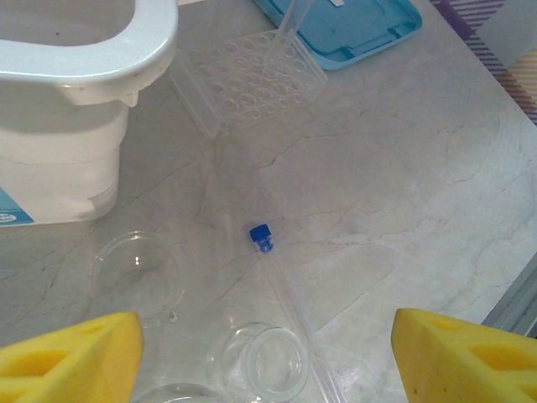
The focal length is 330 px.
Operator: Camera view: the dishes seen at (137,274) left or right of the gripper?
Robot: left
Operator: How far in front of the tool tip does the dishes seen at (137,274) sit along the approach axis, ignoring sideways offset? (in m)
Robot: 0.117
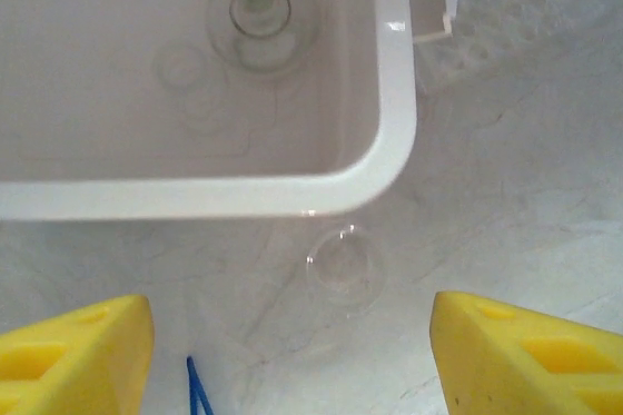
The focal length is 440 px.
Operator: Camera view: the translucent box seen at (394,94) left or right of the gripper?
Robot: right
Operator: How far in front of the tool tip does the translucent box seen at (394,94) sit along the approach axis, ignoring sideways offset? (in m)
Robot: 0.078
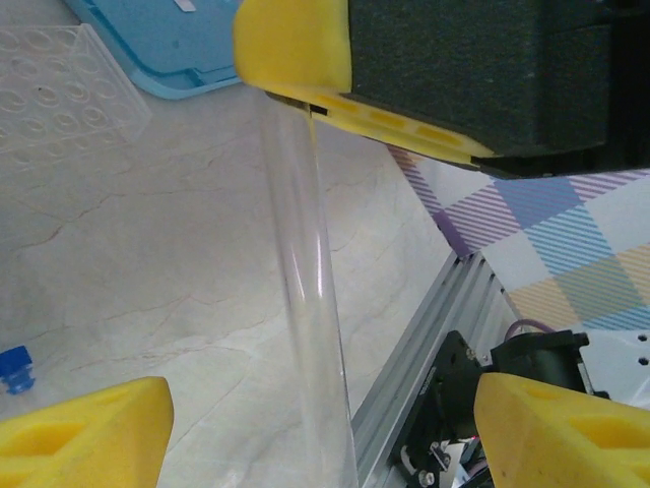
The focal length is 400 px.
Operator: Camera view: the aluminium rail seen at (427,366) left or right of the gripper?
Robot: right
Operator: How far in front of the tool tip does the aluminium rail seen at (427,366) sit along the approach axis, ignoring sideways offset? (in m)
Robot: 0.259
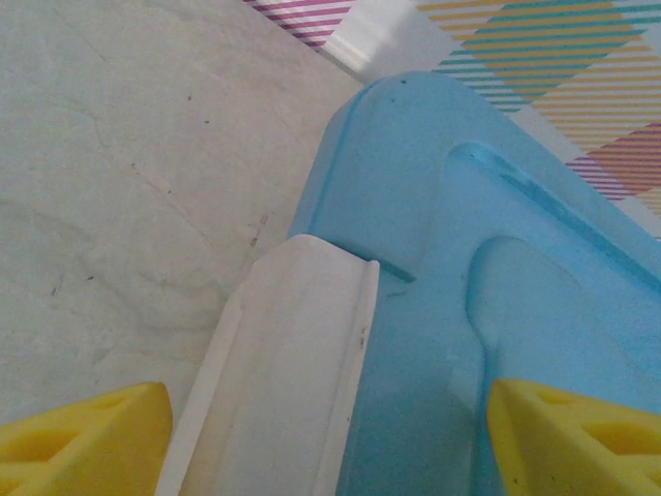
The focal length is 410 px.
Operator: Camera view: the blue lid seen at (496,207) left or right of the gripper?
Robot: right
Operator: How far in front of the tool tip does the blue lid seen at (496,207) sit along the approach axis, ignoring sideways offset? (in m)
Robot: 0.058
